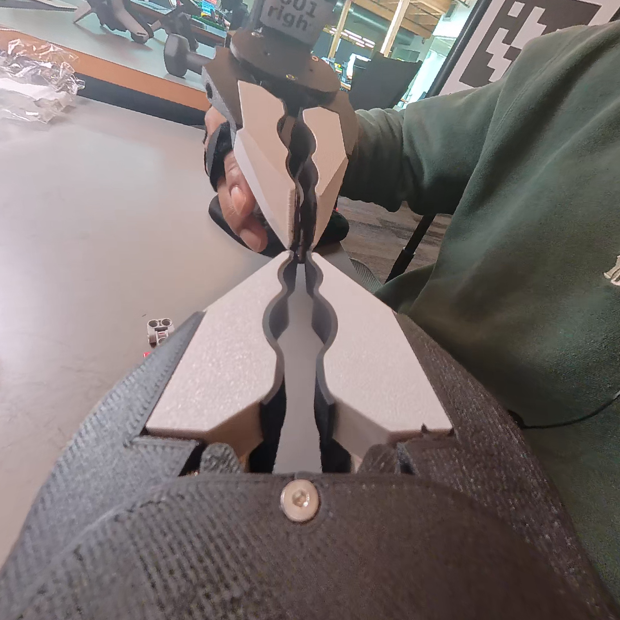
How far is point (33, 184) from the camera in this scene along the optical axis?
288 mm

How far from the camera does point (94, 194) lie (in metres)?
0.309

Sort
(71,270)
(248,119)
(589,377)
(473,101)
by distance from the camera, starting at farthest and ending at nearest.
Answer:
(473,101) → (71,270) → (589,377) → (248,119)

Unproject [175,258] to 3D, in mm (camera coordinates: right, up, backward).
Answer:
(-124, 49, -281)

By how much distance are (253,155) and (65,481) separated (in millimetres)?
138

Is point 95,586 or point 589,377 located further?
point 589,377

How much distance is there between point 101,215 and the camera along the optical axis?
0.290 metres

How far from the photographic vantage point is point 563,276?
0.698 feet

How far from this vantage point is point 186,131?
0.545 metres

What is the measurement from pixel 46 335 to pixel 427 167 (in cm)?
38.9

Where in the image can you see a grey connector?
(161, 328)

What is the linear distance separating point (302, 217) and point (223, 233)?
0.710 ft

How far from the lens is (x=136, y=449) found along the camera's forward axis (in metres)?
0.062

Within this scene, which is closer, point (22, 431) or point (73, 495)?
point (73, 495)

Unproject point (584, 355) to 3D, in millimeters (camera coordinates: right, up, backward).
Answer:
(162, -25, -194)

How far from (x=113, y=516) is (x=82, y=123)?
22.43 inches

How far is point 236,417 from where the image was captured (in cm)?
6.8

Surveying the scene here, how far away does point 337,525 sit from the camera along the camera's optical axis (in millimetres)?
51
